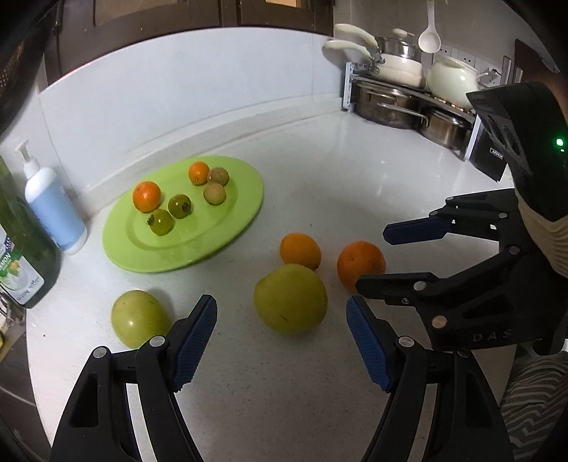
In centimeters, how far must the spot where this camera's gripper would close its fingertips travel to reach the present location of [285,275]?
1.5

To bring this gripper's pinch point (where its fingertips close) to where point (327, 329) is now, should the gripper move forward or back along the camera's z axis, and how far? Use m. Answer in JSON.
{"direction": "forward", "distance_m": 0.027}

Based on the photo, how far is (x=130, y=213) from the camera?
0.25m

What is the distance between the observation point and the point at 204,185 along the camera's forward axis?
286 millimetres

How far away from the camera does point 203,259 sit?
0.21 meters

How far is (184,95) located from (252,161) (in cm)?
18.1

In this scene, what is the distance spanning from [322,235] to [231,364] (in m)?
0.15

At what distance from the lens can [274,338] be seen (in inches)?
6.09

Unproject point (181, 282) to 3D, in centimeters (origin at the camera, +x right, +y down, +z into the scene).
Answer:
(-9.4, 3.9, 18.9)

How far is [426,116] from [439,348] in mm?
630

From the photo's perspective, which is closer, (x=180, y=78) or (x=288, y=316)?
(x=288, y=316)

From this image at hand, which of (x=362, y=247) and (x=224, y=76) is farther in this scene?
(x=224, y=76)

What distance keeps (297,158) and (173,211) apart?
8.50 inches

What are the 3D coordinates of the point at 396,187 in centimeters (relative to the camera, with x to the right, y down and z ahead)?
(17.2, -8.0, 28.7)

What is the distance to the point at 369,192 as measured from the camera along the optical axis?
0.908 feet

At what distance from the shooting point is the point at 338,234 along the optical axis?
0.739ft

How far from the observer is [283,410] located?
0.382ft

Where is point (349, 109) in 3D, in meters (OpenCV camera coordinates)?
(0.213, -0.410, 0.570)

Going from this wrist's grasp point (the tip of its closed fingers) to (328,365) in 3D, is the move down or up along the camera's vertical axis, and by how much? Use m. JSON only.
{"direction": "down", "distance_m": 0.056}

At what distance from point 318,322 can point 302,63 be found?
55.9 centimetres

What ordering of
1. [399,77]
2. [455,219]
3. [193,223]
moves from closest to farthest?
[455,219] < [193,223] < [399,77]

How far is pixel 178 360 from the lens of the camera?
6.4 centimetres

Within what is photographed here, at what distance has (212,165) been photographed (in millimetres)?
303

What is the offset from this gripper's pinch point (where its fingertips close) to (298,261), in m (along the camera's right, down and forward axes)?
(0.014, -0.019, 0.045)

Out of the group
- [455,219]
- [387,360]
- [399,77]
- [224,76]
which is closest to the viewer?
[387,360]

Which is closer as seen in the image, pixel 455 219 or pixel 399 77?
pixel 455 219

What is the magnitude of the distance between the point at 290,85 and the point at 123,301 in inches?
21.01
